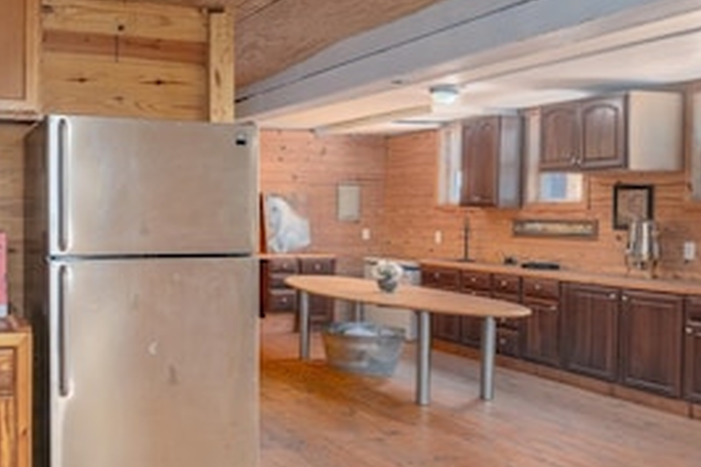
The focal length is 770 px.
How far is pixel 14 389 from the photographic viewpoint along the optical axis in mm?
2636

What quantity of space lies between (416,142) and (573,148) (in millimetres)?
2777

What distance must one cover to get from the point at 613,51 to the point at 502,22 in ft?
4.49

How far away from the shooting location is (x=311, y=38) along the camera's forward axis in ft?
14.9

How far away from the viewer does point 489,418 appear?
17.3ft

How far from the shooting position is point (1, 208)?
3138mm

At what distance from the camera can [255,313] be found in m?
3.06

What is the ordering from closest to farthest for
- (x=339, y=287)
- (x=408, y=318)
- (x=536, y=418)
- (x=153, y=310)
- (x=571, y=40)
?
(x=153, y=310), (x=571, y=40), (x=536, y=418), (x=339, y=287), (x=408, y=318)

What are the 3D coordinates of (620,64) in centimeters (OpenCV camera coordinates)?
(171, -112, 536)

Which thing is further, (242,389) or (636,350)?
(636,350)

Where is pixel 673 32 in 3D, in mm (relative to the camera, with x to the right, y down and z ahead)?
(1676, -1081, 4425)

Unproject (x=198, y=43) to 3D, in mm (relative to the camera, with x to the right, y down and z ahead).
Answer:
(-722, -890, 3501)

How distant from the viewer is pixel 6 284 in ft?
9.97

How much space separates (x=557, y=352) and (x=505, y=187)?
1.63 metres

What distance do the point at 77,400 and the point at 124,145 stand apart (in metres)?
0.95

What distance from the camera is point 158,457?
287 centimetres

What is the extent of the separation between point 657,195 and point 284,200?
405 centimetres

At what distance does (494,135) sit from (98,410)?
5414mm

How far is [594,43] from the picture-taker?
4538 millimetres

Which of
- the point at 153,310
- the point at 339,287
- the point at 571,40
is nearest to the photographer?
the point at 153,310

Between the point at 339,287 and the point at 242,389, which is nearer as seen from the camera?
the point at 242,389

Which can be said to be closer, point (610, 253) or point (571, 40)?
point (571, 40)

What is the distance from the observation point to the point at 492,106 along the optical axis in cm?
716
